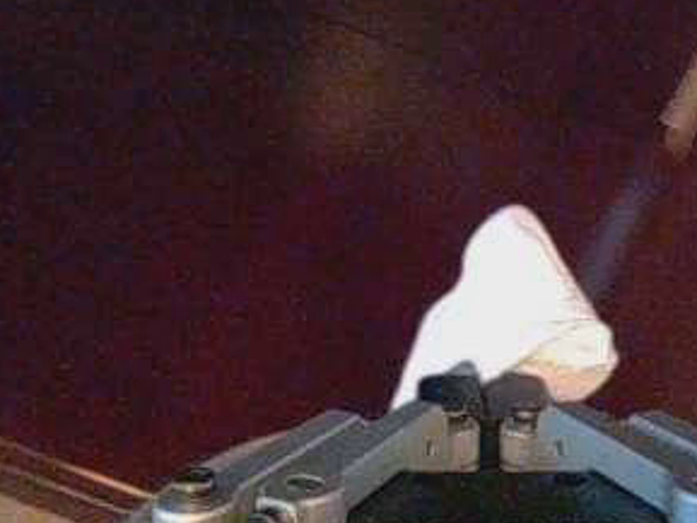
Could you estimate how far the point at (321,309) is from the camera? Reply in plain English.
=> Measured from the camera, the point at (321,309) is 65 centimetres away.
Distance, the point at (97,251) to the point at (143,413)? Reply in plain English.
=> The segment joining the point at (97,251) and the point at (143,413) has a length of 12 centimetres.
How far is the point at (321,309) from the point at (215,87)? Reply in plain English.
=> The real-world distance between the point at (321,309) and the point at (215,87) is approximately 21 centimetres.
Who is nearer to the camera, the point at (143,413) or the point at (145,68)? Reply in plain English.
=> Comparing the point at (143,413) with the point at (145,68), the nearer to the camera is the point at (143,413).
Estimate depth: the point at (215,87). Reply in plain English.
=> In camera coordinates, the point at (215,87) has a depth of 73 centimetres.
distance camera the point at (372,239)
Reply in plain English.
=> The point at (372,239) is at a depth of 68 centimetres.
How far is the point at (109,324) from me, looking through this camera? Reply in plain English.
=> The camera sees the point at (109,324) at a depth of 62 centimetres.
